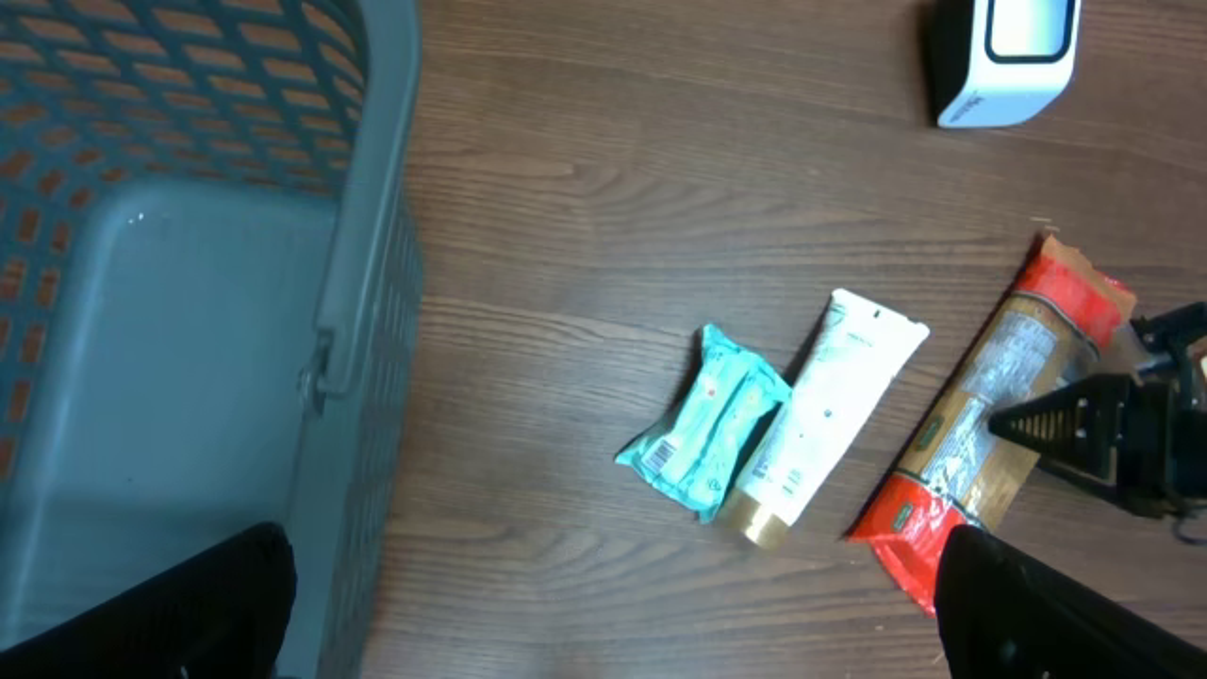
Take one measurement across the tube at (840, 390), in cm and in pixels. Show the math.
True span ≈ 20.4 cm
Edges: (761, 546), (883, 307)
Span in pixels = √((883 − 761)² + (546 − 307)²) = 268 px
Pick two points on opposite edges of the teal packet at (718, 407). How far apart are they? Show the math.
True span ≈ 12.2 cm
Edges: (662, 491), (755, 353)
Span in pixels = √((755 − 662)² + (491 − 353)²) = 166 px
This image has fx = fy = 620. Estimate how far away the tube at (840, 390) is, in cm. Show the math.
Distance from the camera = focal length × true span ÷ span in pixels = 620 × 20.4 ÷ 268 = 47.2 cm
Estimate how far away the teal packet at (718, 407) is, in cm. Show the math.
Distance from the camera = focal length × true span ÷ span in pixels = 620 × 12.2 ÷ 166 = 45.6 cm
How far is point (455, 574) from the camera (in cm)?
44.4
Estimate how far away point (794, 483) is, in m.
0.43
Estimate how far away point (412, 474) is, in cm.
45.0
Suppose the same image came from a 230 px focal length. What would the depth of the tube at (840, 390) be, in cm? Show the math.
Distance from the camera = focal length × true span ÷ span in pixels = 230 × 20.4 ÷ 268 = 17.5 cm
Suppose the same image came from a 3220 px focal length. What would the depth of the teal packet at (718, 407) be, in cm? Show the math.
Distance from the camera = focal length × true span ÷ span in pixels = 3220 × 12.2 ÷ 166 = 236.7 cm
